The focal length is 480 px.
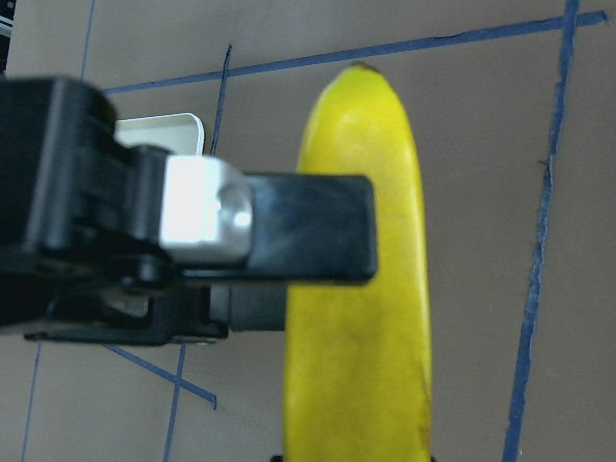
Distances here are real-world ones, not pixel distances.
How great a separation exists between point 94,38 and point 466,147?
736 millimetres

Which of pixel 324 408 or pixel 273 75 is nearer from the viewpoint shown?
pixel 324 408

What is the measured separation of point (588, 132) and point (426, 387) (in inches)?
12.23

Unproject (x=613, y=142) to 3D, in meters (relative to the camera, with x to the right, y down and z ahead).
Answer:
(0.217, -0.063, 0.338)

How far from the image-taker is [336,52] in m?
0.502

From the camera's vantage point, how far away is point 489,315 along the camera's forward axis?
38.0cm

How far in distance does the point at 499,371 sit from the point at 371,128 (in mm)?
309

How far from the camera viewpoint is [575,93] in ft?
1.167

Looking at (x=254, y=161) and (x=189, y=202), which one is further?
(x=254, y=161)

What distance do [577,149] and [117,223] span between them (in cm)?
35.4

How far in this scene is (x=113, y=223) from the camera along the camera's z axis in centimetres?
9.3

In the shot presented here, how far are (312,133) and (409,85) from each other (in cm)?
34.5

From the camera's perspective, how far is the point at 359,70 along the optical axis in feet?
0.456

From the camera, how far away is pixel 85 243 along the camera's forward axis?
3.48 inches

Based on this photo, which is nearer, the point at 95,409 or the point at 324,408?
the point at 324,408

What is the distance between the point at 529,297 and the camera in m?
0.362

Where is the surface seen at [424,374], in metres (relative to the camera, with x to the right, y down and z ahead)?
(0.029, 0.035, 0.117)

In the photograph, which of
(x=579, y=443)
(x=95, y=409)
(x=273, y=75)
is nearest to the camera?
(x=579, y=443)

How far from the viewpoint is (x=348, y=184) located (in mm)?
109

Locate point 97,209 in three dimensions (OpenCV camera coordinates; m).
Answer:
(-0.040, -0.004, 0.090)

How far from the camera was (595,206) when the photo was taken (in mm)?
341

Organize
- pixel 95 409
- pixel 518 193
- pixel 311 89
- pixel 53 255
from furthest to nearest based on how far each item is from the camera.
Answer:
pixel 95 409
pixel 311 89
pixel 518 193
pixel 53 255

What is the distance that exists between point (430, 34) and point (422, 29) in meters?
0.011
